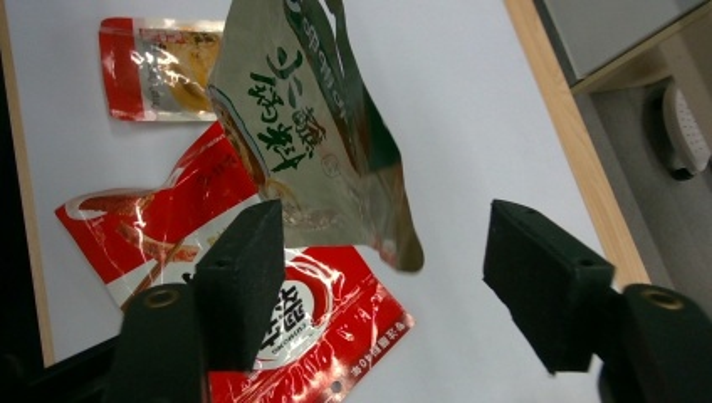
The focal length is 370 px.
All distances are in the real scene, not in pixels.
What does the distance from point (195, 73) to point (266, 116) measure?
0.163 meters

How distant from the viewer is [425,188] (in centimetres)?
34.5

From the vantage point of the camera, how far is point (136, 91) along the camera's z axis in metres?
0.259

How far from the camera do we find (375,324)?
28.7cm

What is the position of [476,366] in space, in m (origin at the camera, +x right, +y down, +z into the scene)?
(0.105, 0.144, 0.314)

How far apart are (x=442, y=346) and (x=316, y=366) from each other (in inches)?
4.37

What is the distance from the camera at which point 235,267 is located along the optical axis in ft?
0.220

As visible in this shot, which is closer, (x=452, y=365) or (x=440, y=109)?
(x=452, y=365)

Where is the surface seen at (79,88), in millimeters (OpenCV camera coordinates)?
(-200, -82, 262)

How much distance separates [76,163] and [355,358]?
0.792 ft

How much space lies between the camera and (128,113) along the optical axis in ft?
0.846

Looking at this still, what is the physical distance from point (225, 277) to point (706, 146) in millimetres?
2030

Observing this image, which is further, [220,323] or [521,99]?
[521,99]

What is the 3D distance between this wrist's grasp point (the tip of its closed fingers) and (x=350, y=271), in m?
0.191

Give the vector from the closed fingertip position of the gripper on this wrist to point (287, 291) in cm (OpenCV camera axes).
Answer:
(-5.9, 6.1, 15.9)

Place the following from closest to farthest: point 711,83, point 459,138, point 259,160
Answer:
point 259,160 → point 459,138 → point 711,83

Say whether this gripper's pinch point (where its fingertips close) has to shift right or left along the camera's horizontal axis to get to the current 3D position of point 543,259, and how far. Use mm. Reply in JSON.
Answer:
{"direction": "right", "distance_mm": 30}

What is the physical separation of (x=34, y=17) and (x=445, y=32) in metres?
0.372

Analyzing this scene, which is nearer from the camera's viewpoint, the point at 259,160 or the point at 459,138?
the point at 259,160

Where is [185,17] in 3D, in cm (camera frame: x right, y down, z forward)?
(-14.3, -15.5, 30.6)

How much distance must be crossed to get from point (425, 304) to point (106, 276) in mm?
236

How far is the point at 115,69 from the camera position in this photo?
259mm

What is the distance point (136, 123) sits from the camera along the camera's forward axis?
269mm

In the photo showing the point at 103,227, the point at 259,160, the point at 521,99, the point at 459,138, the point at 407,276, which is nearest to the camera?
the point at 259,160

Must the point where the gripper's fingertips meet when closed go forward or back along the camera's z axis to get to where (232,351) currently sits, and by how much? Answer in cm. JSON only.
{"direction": "back", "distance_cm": 4.2}

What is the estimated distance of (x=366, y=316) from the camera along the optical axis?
0.288 metres

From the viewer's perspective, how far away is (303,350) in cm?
26.5
